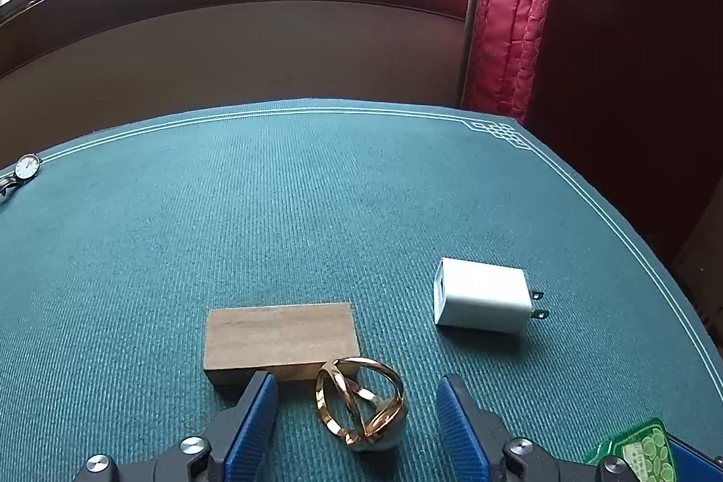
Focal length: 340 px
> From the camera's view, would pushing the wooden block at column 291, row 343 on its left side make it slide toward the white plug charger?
Yes.
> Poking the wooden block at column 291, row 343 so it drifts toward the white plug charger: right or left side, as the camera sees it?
Left.
